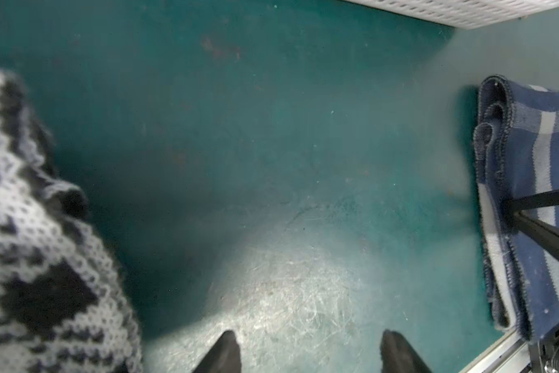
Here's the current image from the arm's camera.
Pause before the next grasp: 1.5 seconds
Query: Determine the left-right offset of the black-and-white patterned scarf @ (8, 272) from the fingertips. Report lengths in inches. Answer in a sentence.
Result: The left/right gap between the gripper fingers and the black-and-white patterned scarf @ (8, 272) measures 3.4 in left.
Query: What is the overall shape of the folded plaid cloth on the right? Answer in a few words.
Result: Roughly rectangular
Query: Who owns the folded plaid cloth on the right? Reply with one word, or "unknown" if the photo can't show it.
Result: Unknown
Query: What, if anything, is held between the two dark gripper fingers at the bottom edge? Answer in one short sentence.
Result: Nothing is held between the two fingers at the bottom edge.
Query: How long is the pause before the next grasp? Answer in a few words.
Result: 1.5 seconds
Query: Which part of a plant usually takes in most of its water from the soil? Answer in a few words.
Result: The roots
